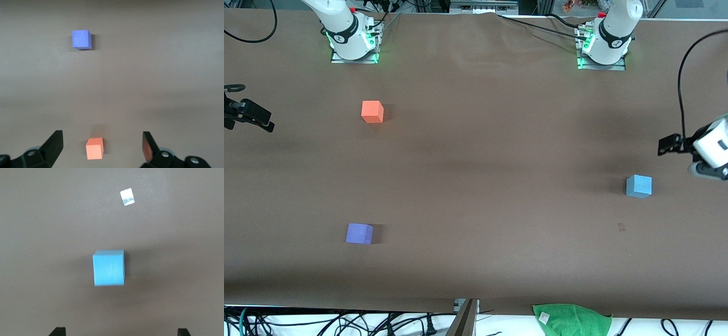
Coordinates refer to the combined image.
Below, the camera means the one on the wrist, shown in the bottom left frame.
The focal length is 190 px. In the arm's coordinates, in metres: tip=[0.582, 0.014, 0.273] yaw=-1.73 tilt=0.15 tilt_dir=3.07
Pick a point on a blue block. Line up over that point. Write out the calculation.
Blue block: at (108, 268)
Spot straight below the gripper: (128, 259)
Gap right in the image ~ -0.039 m
Gap up in the image ~ -0.006 m
Image right, in the arm's axes = (cos(yaw), sin(yaw)) = (cos(-1.73), sin(-1.73)) = (-0.159, -0.987)
Image up, in the arm's axes = (-sin(yaw), cos(yaw)) = (0.987, -0.159)
Move = gap right * image right + gap up * image up = -0.039 * (-0.159, -0.987) + (-0.006) * (0.987, -0.159) = (0.000, 0.039) m
Target = tip + move = (0.582, 0.014) + (0.000, 0.039) = (0.582, 0.053) m
Length of the move = sqrt(0.000**2 + 0.039**2) = 0.039 m
Lined up already (within 0.02 m)? 0.039 >= 0.02, so no
